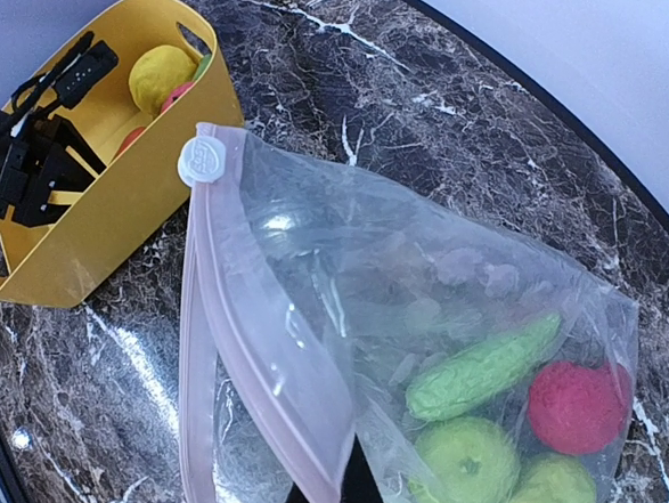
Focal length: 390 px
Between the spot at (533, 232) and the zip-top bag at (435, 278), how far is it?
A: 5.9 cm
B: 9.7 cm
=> B: 9.7 cm
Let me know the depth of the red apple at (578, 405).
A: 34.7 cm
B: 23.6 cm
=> B: 23.6 cm
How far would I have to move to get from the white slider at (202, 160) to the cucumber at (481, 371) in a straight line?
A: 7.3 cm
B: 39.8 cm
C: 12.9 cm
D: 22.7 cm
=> D: 22.7 cm
